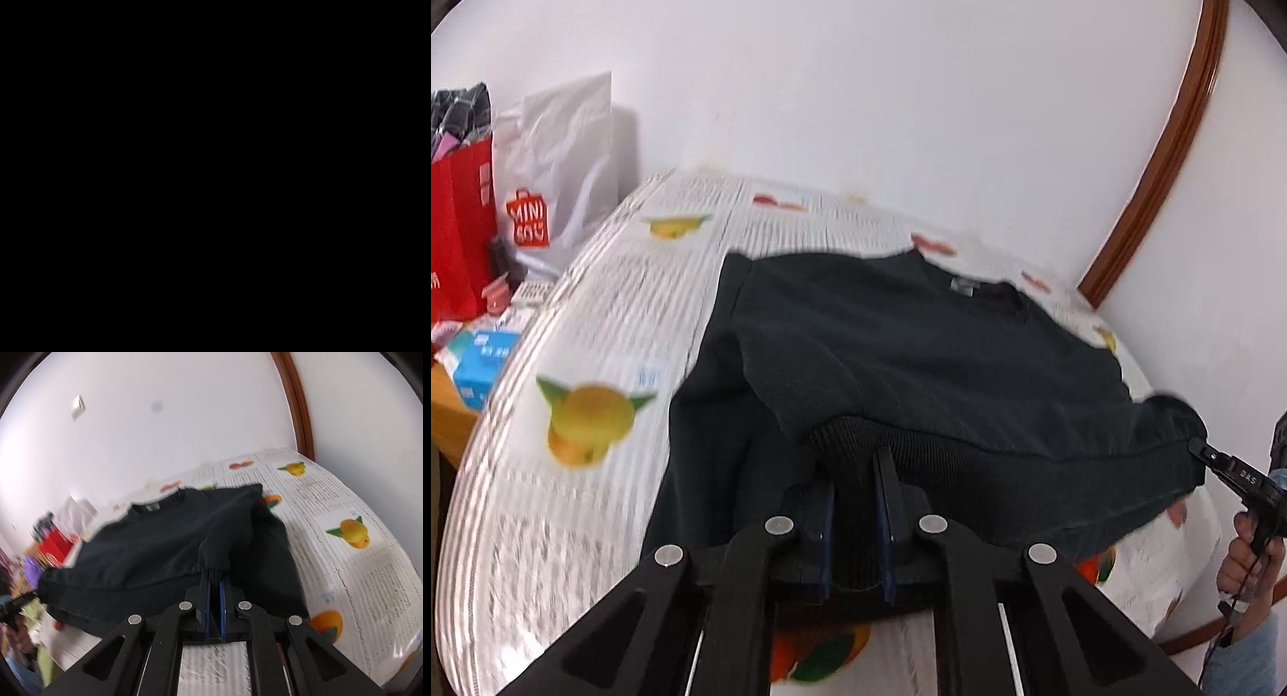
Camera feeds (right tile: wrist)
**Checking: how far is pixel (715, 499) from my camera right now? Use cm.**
13.2 cm.

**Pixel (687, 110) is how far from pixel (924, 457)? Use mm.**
568 mm.

